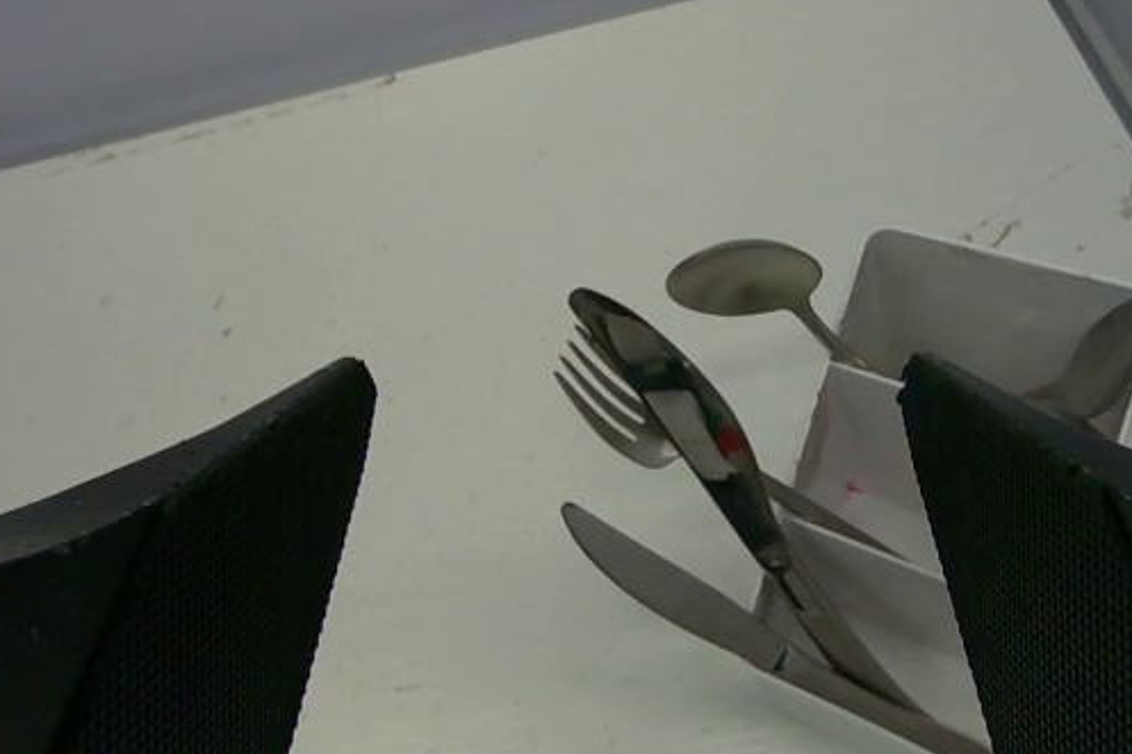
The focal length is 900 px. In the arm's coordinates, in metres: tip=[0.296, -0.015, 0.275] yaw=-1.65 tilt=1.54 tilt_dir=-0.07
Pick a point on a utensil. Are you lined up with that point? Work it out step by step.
Utensil: pixel (736, 276)
Where the gripper would land if lowered vertically: (783, 649)
Gap right in the picture ≈ 0.005 m, ignoring height (the point only appears left of the landing spot because of the viewpoint)
Gap up in the picture ≈ 0.092 m
Picture right, in the arm's axes = (cos(yaw), sin(yaw)) = (cos(-1.65), sin(-1.65)) = (-0.079, -0.997)
Picture up, in the arm's axes = (-sin(yaw), cos(yaw)) = (0.997, -0.079)
Move = gap right · picture right + gap up · picture up = 0.005 · (-0.079, -0.997) + 0.092 · (0.997, -0.079) = (0.091, -0.012) m
New position = tip + move = (0.296, -0.015) + (0.091, -0.012) = (0.387, -0.027) m
Length of the move = √(0.091² + (-0.012)²) = 0.092 m
Lined up (within 0.02 m)? 0.092 ≥ 0.02, so no
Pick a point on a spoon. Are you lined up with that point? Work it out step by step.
Spoon: pixel (1117, 347)
Where the gripper would land if lowered vertically: (783, 649)
Gap right in the picture ≈ 0.117 m
Gap up in the picture ≈ 0.068 m
Picture right, in the arm's axes = (cos(yaw), sin(yaw)) = (cos(-1.65), sin(-1.65)) = (-0.079, -0.997)
Picture up, in the arm's axes = (-sin(yaw), cos(yaw)) = (0.997, -0.079)
Move = gap right · picture right + gap up · picture up = 0.117 · (-0.079, -0.997) + 0.068 · (0.997, -0.079) = (0.059, -0.122) m
New position = tip + move = (0.296, -0.015) + (0.059, -0.122) = (0.355, -0.137) m
Length of the move = √(0.059² + (-0.122)²) = 0.136 m
Lined up (within 0.02 m)? 0.136 ≥ 0.02, so no
